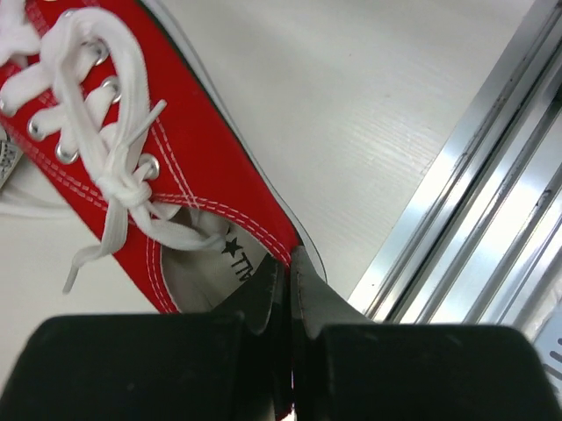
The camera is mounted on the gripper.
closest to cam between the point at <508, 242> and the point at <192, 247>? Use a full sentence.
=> When the point at <508, 242> and the point at <192, 247> are compared by distance to the camera, the closer is the point at <192, 247>.
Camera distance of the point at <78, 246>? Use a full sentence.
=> The depth at the point at <78, 246> is 28.9cm.
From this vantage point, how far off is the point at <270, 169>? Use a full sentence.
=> The distance from the camera to the point at <270, 169> is 27.9cm.
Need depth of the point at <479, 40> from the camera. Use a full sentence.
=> The point at <479, 40> is at a depth of 27.1cm.
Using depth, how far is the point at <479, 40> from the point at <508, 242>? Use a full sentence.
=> Taking depth into account, the point at <479, 40> and the point at <508, 242> are 16.1cm apart.
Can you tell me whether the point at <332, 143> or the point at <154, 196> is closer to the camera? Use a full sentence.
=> Looking at the point at <332, 143> and the point at <154, 196>, the camera sits closer to the point at <154, 196>.
